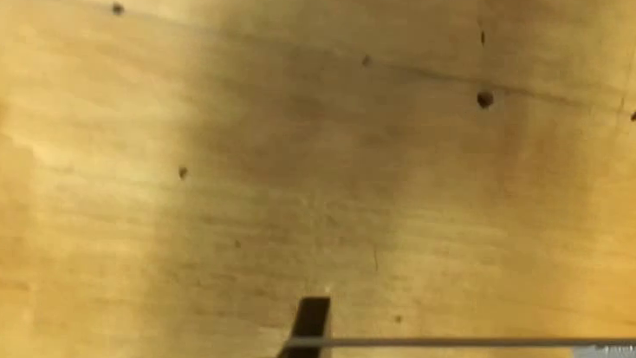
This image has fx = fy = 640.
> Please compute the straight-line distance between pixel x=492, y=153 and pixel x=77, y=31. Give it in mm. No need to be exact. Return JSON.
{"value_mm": 225}
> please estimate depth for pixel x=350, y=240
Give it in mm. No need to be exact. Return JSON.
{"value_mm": 352}
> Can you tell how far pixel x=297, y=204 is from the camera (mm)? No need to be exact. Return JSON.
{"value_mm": 350}
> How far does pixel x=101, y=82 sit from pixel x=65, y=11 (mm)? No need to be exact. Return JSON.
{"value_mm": 37}
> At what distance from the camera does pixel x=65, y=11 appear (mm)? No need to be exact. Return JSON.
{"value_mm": 338}
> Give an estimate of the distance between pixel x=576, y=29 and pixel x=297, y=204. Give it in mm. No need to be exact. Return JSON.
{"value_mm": 183}
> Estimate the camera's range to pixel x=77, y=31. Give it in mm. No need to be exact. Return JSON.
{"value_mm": 339}
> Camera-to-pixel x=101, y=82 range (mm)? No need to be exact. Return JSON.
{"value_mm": 342}
